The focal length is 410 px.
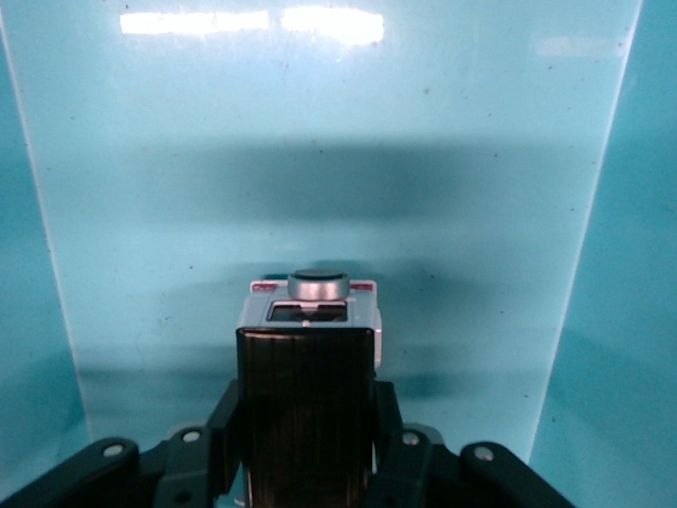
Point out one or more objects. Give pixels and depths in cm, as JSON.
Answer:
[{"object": "jeep", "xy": [309, 350], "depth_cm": 12.6}]

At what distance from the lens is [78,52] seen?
5.40 inches

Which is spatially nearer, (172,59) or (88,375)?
(172,59)

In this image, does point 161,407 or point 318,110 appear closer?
point 318,110

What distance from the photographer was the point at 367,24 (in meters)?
0.139

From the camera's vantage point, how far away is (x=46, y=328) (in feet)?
0.530

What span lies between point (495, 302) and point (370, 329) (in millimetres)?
76

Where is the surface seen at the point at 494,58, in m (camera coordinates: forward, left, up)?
(0.144, -0.054, 0.070)

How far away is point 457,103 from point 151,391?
6.95 inches

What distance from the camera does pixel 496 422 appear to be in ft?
0.651

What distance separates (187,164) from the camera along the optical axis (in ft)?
0.496

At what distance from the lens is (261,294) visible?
0.483 ft

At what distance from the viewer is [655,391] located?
0.135 m

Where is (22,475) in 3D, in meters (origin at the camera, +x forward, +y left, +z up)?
(0.155, 0.121, -0.084)

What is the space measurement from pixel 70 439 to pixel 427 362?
0.534ft

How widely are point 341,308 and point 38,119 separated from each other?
0.126m

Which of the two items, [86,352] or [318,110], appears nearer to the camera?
[318,110]

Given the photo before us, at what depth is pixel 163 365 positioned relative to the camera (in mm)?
179
